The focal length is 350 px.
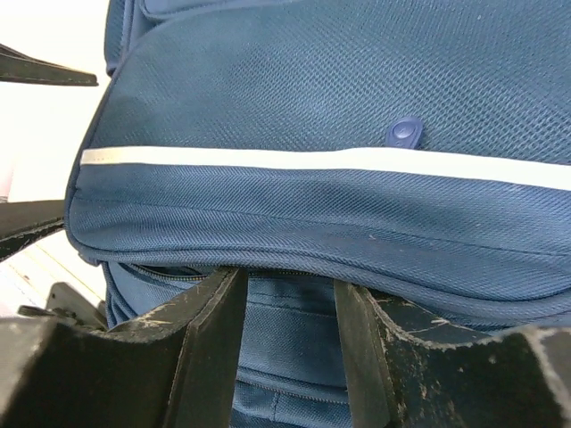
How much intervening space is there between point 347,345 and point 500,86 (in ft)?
0.345

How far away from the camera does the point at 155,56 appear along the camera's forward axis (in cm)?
20.4

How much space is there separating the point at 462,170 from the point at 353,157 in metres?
0.039

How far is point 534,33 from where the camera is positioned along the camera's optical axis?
5.01 inches

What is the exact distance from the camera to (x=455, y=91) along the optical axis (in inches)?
5.07

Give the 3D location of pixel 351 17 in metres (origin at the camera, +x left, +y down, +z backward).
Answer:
(-0.026, -0.091, -0.157)

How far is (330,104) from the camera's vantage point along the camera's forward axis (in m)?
0.147

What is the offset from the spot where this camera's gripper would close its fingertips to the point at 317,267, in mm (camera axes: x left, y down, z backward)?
(-10, -1, 25)

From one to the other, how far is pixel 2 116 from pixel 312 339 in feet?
1.630

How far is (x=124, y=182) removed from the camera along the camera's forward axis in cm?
17.2

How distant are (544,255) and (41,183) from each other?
18.82 inches

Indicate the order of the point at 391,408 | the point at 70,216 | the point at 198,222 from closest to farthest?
the point at 391,408 → the point at 198,222 → the point at 70,216

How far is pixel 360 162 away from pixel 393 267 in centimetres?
4.2

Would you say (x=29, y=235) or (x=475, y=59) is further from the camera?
(x=29, y=235)

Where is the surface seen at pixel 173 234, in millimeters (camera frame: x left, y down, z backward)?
(52, 6, -154)

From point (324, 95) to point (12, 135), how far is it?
465mm

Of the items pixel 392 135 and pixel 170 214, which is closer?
pixel 392 135

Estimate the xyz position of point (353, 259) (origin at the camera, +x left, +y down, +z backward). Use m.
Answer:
(-0.021, 0.013, -0.120)

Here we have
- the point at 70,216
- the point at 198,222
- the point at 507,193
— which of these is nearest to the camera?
the point at 507,193

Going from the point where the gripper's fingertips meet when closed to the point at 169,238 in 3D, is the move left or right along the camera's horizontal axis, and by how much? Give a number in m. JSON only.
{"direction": "left", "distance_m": 0.053}

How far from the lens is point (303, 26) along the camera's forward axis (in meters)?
0.165

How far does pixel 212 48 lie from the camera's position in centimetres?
18.6

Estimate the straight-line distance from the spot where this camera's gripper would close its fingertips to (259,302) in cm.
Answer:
3.0

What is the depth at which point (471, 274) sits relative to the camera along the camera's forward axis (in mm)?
114

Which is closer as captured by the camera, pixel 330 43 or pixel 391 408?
pixel 391 408

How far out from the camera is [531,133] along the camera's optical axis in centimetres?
11.6

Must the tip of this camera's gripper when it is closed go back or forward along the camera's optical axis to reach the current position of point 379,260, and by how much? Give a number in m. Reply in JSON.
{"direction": "back", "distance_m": 0.030}
